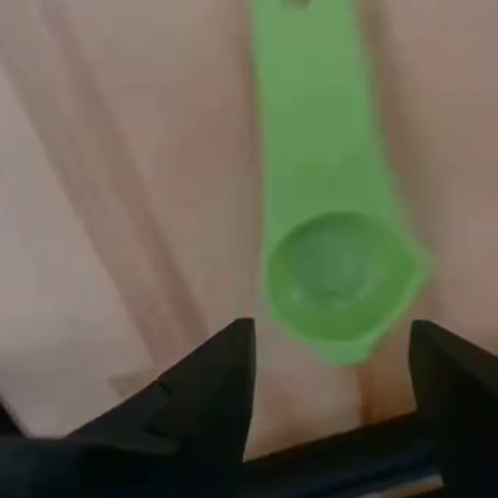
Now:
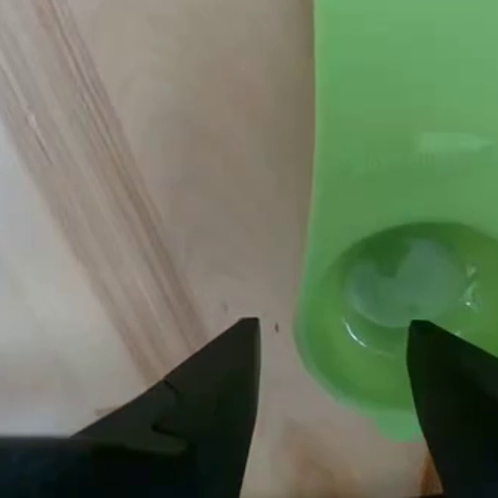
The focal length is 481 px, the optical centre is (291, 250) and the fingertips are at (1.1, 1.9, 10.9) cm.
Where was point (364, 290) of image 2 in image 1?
[301, 266]
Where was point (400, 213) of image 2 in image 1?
[318, 212]
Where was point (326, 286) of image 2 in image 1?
[274, 264]
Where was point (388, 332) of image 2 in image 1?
[321, 294]
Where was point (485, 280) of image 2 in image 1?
[375, 250]
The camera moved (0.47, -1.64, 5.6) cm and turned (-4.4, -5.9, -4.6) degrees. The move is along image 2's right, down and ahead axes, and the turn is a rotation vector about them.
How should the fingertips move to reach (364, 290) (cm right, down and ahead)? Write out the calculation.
In image 1: (301, 266)
Lens distortion: small
Without the rotation = (301, 266) rotated by (4.4, 5.9, 4.6) degrees = (351, 232)
Shift in y = 232 - 290 = -58 px
Pixels from centre = 232 - 250 = -18 px
Depth = (focal length * move down - pixels from centre * move ahead) / shift = (481 * (-1.64) - (-18) * 5.6) / (-58) = (-788.84 - (-100.8)) / (-58) = -688.04 / (-58) = 11.9 cm
Right of the camera = (x - centre x) * depth / focal length = (364 - 291) * 11.9 / 481 = 1.8 cm
Down from the camera = (y - centre y) * depth / focal length = (290 - 250) * 11.9 / 481 = 1.0 cm
Offset = (right, down, depth) - fingertips = (1.8, 1.0, 11.9) - (1.1, 1.9, 10.9) = (0.7, -0.9, 1.0) cm
Between the fingers? maybe
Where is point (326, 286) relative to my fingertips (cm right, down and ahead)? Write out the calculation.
In image 1: (274, 264)
Lens distortion: small
Without the rotation = (274, 264) rotated by (4.4, 5.9, 4.6) degrees = (324, 228)
Shift in y = 228 - 286 = -58 px
Pixels from centre = 228 - 250 = -22 px
Depth = (focal length * move down - pixels from centre * move ahead) / shift = (481 * (-1.64) - (-22) * 5.6) / (-58) = (-788.84 - (-123.2)) / (-58) = -665.64 / (-58) = 11.5 cm
Right of the camera = (x - centre x) * depth / focal length = (326 - 291) * 11.5 / 481 = 0.8 cm
Down from the camera = (y - centre y) * depth / focal length = (286 - 250) * 11.5 / 481 = 0.9 cm
Offset = (right, down, depth) - fingertips = (0.8, 0.9, 11.5) - (1.1, 1.9, 10.9) = (-0.3, -1.0, 0.6) cm
Between the fingers? maybe
